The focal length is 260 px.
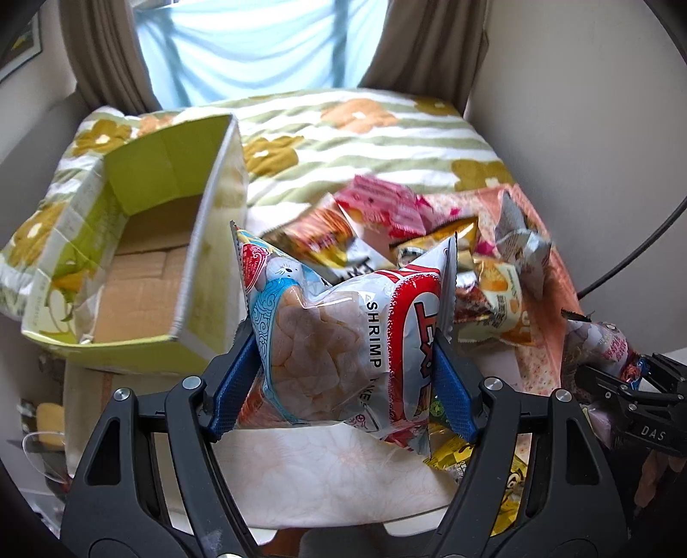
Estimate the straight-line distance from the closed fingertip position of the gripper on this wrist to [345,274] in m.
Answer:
0.116

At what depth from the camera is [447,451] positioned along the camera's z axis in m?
0.187

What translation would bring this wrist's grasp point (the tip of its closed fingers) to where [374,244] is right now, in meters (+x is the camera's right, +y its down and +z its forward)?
(0.036, -0.055, 0.166)

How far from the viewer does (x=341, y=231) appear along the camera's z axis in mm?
272

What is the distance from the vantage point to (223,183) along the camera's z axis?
0.233 meters

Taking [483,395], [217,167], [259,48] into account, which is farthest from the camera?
[259,48]

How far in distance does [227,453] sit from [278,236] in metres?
0.228

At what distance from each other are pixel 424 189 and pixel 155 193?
625 millimetres

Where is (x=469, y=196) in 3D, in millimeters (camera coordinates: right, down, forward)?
(220, -115, 416)

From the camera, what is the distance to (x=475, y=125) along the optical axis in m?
1.079

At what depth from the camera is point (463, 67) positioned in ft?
3.127

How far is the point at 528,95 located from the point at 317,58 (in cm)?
104.6

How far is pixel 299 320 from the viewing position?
0.292ft

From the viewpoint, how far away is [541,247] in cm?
23.5

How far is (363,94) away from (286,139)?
46.6cm

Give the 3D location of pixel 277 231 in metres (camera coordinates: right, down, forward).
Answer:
(-0.067, -0.031, 0.262)

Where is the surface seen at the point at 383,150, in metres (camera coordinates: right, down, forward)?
(0.127, -0.350, 0.772)

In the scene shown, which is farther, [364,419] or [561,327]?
[561,327]

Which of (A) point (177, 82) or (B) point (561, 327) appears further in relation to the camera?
(A) point (177, 82)

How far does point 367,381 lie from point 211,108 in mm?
1200

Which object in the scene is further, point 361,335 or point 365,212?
point 365,212

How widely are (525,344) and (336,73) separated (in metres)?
1.497

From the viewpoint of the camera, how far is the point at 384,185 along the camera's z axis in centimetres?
29.8

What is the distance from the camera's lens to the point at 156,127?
865 mm

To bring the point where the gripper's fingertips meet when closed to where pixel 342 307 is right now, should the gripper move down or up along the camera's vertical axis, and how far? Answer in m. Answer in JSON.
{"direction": "up", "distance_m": 0.019}

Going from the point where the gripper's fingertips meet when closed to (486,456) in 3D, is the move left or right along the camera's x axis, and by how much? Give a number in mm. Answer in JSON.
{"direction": "right", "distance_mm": 35}

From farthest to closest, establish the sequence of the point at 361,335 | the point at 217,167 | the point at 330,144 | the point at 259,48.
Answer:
1. the point at 259,48
2. the point at 330,144
3. the point at 217,167
4. the point at 361,335
